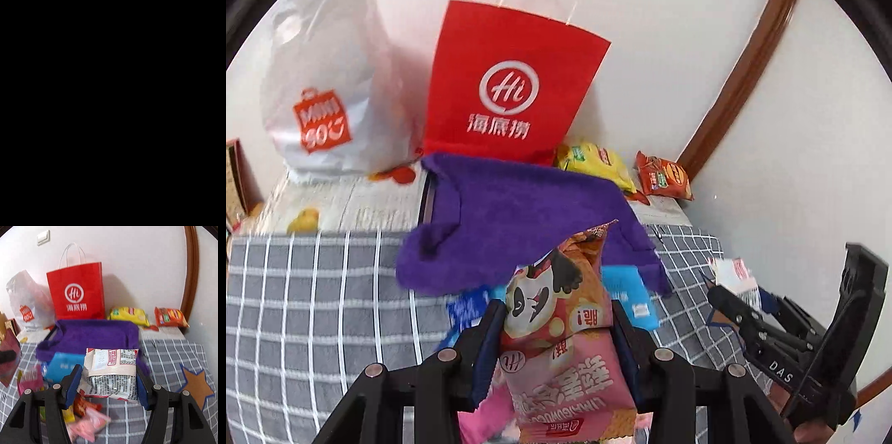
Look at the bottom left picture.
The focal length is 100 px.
Depth estimate for the red paper bag at pixel (76,292), please. I need it in mm. Number only.
380
What's the camera depth reading for the white snack packet at pixel (111,373) in mm? Number only.
95
How far apart, point to point, are the yellow snack packet at pixel (130,314) and the red paper bag at pixel (76,292) in mm? Number only.
252
Estimate how far from the lens the surface at (194,357) is. I need it in mm. Number only.
288
